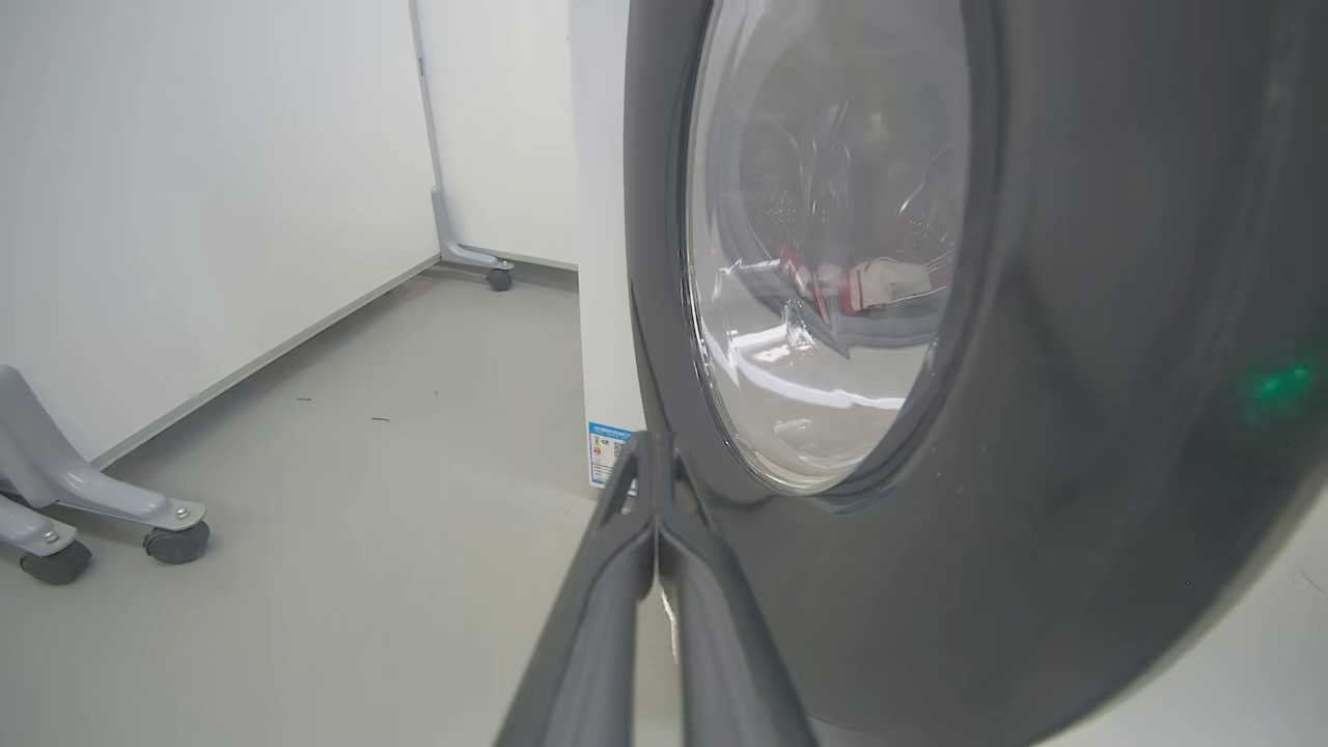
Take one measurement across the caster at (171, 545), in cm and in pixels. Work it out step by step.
Physical span ≈ 6.6 cm
Edges: (145, 550), (206, 540)
Span in pixels = sqrt((206 - 145)^2 + (550 - 540)^2) = 62 px
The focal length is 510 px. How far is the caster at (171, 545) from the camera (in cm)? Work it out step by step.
Distance = focal length * physical span / span in pixels = 510 * 6.6 / 62 = 54.3 cm
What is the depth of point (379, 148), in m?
0.978
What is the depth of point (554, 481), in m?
0.727
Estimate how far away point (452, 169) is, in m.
1.140
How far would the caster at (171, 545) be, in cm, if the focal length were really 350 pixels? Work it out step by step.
Distance = focal length * physical span / span in pixels = 350 * 6.6 / 62 = 37.3 cm
